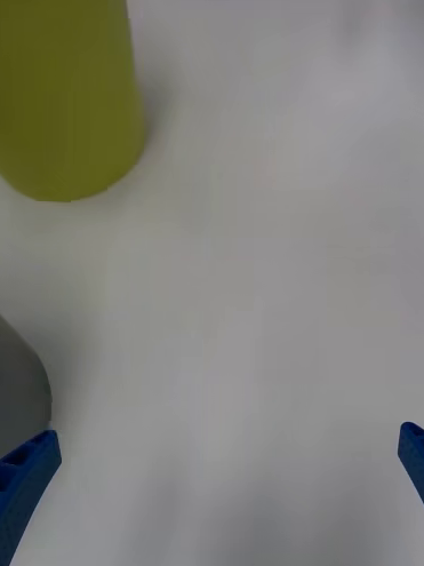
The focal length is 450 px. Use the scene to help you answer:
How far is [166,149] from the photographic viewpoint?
1.547ft

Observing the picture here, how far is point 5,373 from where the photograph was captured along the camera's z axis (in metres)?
0.287

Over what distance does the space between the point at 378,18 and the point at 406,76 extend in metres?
0.095

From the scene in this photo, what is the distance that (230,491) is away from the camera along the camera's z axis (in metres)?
0.324

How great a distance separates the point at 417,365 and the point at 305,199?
0.601 feet

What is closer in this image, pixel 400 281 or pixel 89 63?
pixel 89 63

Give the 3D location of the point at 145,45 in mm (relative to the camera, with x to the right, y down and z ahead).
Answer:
(-76, -275, 541)

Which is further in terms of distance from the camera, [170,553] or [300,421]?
[300,421]

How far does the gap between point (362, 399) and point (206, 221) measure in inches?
8.37

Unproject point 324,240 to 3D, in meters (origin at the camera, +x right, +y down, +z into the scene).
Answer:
(0.103, -0.038, 0.411)

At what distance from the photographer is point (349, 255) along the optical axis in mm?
403

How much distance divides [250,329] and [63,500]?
0.196 m

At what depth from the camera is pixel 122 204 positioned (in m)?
0.445

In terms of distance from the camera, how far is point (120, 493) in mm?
329

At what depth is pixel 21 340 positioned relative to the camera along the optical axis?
355 mm

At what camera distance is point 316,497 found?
1.040 ft

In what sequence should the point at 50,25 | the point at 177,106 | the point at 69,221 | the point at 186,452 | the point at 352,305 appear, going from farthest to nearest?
the point at 177,106, the point at 69,221, the point at 352,305, the point at 186,452, the point at 50,25

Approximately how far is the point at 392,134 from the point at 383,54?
0.117m

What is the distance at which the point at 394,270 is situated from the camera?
1.290ft

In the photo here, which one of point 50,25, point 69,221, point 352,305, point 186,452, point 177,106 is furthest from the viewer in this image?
point 177,106

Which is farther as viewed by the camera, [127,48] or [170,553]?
[127,48]

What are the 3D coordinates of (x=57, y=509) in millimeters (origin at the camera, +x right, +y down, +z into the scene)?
(-115, 169, 328)

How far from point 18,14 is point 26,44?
0.020 meters
